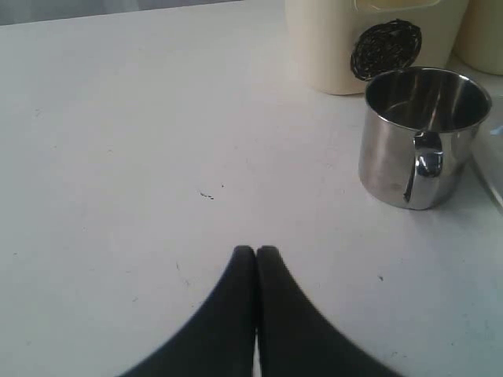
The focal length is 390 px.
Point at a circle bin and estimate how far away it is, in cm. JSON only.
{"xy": [357, 43], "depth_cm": 37.4}
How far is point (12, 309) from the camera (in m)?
0.267
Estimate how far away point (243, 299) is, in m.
0.085
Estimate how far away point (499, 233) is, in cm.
28.4
